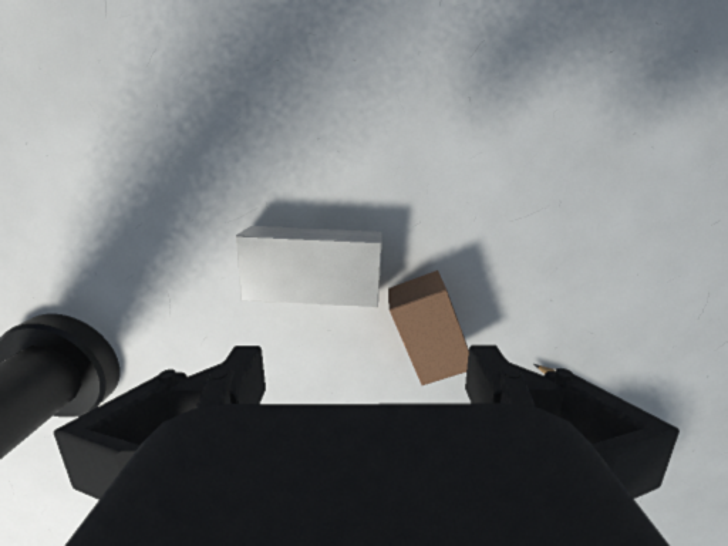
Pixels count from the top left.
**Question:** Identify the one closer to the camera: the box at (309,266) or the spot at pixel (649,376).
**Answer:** the box at (309,266)

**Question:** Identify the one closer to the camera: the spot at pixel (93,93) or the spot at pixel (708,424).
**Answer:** the spot at pixel (93,93)

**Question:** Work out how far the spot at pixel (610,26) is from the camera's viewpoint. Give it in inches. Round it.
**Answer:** 8 inches

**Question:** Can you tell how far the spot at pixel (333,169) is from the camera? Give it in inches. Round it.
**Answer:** 10 inches

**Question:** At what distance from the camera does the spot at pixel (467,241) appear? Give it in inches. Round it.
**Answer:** 10 inches

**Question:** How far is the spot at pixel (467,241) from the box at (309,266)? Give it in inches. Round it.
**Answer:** 4 inches

